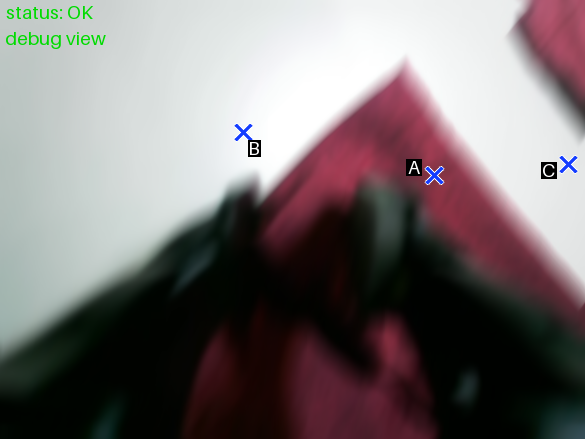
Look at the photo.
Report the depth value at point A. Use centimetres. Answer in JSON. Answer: {"value_cm": 15.4}
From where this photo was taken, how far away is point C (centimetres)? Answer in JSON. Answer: {"value_cm": 20.3}
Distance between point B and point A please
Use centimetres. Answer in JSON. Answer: {"value_cm": 9.0}
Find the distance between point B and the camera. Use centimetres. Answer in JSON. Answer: {"value_cm": 14.4}
